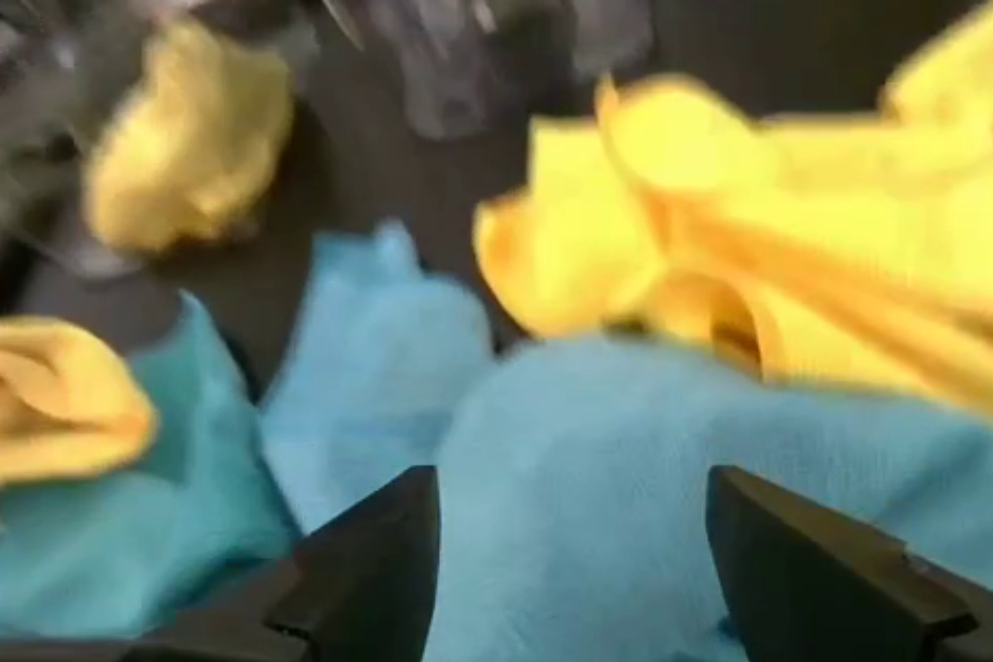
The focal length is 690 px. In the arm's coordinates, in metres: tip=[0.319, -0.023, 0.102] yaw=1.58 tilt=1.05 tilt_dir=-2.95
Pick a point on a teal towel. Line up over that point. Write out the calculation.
Teal towel: at (577, 508)
Spot straight below the gripper: (636, 607)
Gap right in the picture ≈ -0.009 m
Gap up in the picture ≈ 0.019 m
Picture right, in the arm's axes = (cos(yaw), sin(yaw)) = (cos(1.58), sin(1.58)) = (-0.009, 1.000)
Picture up, in the arm's axes = (-sin(yaw), cos(yaw)) = (-1.000, -0.009)
Move = gap right × picture right + gap up × picture up = -0.009 × (-0.009, 1.000) + 0.019 × (-1.000, -0.009) = (-0.019, -0.009) m
New position = tip + move = (0.319, -0.023) + (-0.019, -0.009) = (0.300, -0.032) m
Length of the move = √((-0.019)² + (-0.009)²) = 0.021 m
Already lined up (within 0.02 m)? 0.021 ≥ 0.02, so no
